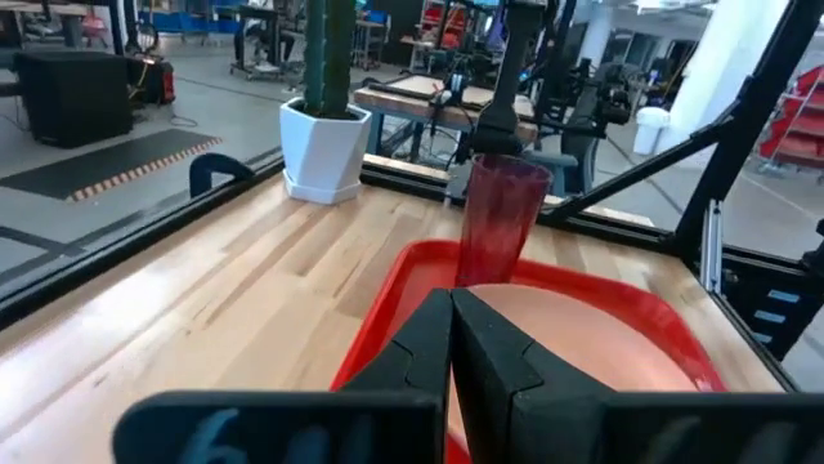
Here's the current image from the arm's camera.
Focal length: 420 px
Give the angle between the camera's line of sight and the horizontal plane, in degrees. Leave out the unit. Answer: 26
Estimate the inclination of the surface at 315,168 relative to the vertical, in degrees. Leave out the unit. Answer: 7
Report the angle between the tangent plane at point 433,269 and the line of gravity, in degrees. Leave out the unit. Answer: 87
